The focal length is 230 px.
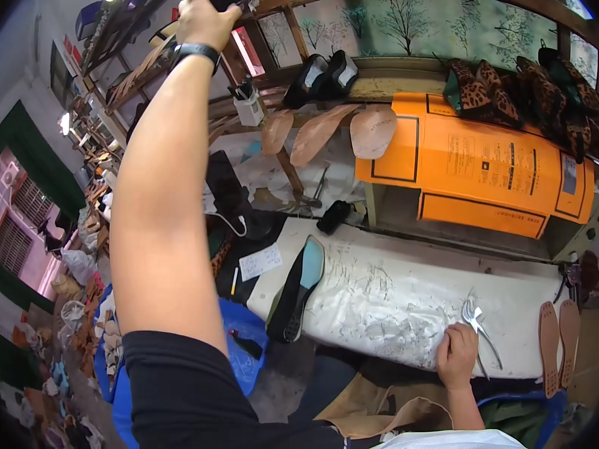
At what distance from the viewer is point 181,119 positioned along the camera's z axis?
6.92 inches

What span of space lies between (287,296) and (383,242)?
0.273m

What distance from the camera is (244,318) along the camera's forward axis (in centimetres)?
138.6

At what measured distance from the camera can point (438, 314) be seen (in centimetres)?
41.0

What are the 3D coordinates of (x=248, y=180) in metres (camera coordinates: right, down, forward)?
(-0.195, -0.167, 0.851)

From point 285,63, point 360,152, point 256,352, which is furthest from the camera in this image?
point 256,352

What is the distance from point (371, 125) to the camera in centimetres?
32.2

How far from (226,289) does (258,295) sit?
4.33 inches

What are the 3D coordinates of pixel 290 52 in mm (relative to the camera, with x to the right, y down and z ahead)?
(-30, -533, 570)

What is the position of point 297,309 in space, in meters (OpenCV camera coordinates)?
(-0.004, 0.190, 0.489)

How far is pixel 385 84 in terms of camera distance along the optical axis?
427 mm

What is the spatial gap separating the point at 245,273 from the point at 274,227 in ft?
0.546

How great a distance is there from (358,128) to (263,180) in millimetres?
544

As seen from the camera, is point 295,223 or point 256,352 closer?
point 295,223

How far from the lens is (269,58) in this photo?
609 mm

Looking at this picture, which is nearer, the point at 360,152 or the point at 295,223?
the point at 360,152

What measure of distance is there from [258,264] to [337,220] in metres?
0.253

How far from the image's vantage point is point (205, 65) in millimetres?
205

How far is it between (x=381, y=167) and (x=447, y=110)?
0.572ft

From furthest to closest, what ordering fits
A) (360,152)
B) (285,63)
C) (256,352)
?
1. (256,352)
2. (285,63)
3. (360,152)

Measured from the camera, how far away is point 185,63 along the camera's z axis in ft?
0.630

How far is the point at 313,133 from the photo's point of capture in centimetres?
37.8
